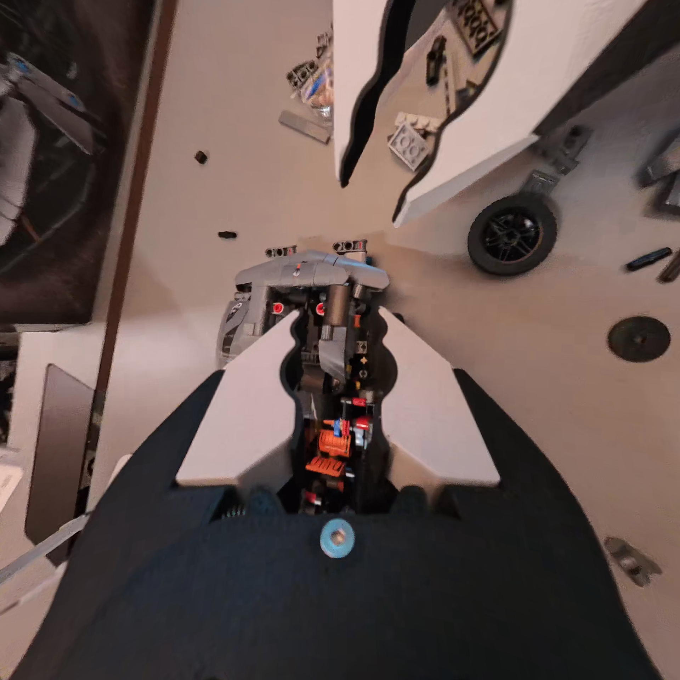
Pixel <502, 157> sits 9.1cm from the camera.
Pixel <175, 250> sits 26.9cm from the camera.
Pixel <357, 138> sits 11.2cm from the camera.
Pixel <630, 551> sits 15.5cm from the camera.
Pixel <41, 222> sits 25.2cm from the camera.
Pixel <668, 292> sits 14.7cm from the camera.
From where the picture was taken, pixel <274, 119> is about 22.5cm away.
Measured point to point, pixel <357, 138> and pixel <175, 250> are 22.5cm apart.
